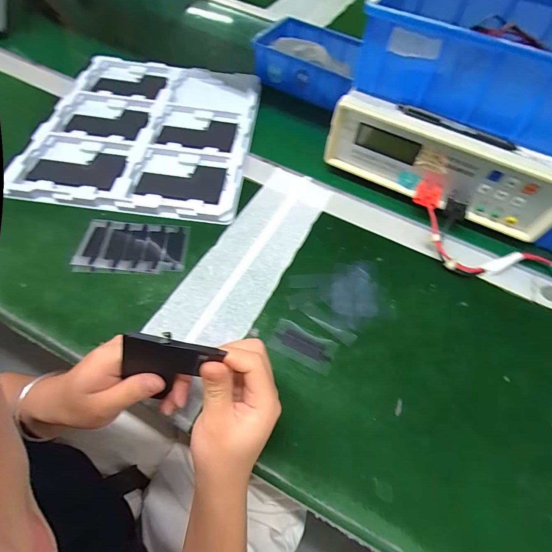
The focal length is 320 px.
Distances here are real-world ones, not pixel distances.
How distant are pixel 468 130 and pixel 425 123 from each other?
0.151ft

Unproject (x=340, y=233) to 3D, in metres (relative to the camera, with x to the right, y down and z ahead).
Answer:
(0.083, -0.055, 0.415)

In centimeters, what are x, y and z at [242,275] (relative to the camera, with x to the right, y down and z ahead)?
(-3.8, 0.0, 36.5)

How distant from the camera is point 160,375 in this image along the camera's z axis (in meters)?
0.235

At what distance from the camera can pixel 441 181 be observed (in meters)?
0.405

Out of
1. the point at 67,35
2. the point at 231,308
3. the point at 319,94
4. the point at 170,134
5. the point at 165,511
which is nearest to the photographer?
the point at 231,308

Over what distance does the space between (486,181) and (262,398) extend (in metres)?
0.362

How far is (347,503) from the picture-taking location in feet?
0.851

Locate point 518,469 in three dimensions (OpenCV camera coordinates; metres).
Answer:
(0.214, 0.171, 0.283)

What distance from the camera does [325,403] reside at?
0.299 metres

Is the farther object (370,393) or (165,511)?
(165,511)

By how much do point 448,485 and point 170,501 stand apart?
30.6 centimetres

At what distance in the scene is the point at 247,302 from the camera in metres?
0.349

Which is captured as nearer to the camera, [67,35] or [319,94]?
[319,94]

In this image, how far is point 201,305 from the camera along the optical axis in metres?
0.343

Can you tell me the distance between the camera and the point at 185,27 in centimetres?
80.1

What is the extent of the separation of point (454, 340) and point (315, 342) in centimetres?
14.9

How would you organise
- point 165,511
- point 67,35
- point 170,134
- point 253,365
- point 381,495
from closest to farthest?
point 253,365, point 381,495, point 165,511, point 170,134, point 67,35

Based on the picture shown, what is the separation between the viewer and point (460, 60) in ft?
1.105

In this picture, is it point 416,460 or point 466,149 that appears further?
point 466,149

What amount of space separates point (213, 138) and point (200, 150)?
0.046 metres

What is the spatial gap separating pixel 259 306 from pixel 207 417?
0.477ft

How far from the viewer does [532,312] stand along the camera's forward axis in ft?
1.217
